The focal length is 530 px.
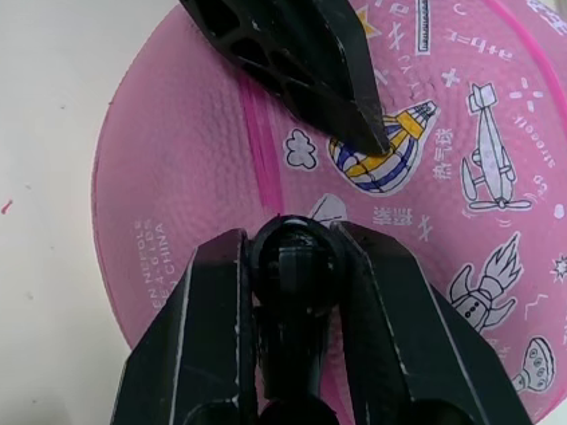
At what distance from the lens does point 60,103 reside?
8.99 inches

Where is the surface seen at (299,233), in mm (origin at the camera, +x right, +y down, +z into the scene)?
(3, 4, 95)

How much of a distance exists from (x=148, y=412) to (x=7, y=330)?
164mm

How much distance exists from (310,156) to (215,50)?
3.4 cm

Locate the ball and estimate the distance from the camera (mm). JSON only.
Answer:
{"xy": [479, 160], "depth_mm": 115}

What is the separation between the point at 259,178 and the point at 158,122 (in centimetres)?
3.0

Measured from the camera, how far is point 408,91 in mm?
116

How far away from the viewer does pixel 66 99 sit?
0.230 meters

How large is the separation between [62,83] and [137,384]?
0.669 ft

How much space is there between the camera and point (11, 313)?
196mm

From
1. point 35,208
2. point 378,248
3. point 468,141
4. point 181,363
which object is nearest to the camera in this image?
point 181,363

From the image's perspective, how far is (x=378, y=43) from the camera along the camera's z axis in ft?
0.388

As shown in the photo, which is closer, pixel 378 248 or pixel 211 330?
pixel 211 330

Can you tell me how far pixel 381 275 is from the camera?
8.0 centimetres

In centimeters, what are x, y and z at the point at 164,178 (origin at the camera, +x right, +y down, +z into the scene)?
(-2.9, -0.8, 12.7)

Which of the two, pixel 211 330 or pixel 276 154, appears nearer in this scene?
pixel 211 330

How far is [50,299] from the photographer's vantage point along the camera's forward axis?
20.5 cm

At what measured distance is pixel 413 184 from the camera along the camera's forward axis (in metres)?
0.114
